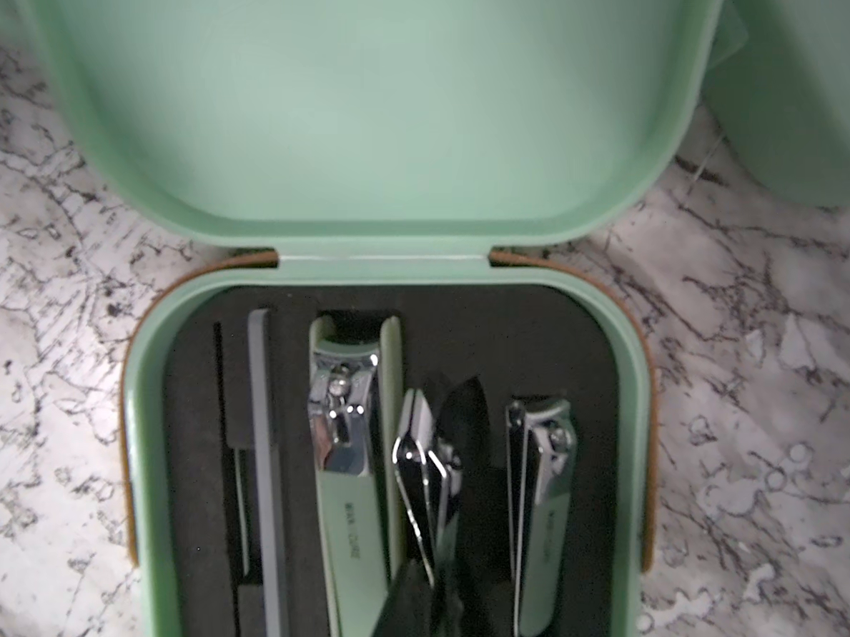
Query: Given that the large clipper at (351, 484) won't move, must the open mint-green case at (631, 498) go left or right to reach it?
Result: left
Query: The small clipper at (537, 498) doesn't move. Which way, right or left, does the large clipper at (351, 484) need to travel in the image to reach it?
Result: right
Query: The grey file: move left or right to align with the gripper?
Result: right
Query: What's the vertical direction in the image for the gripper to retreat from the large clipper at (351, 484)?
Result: down
